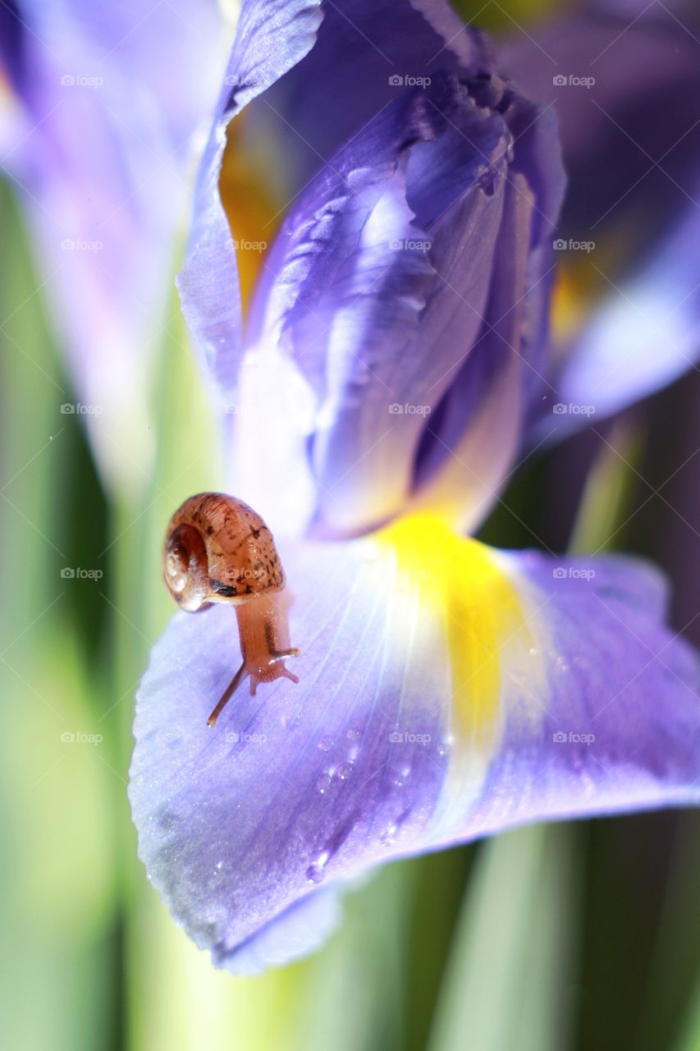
- please estimate depth for the iris petal at (403,727)
In cm, please. Leave out the unit.
= 7.6
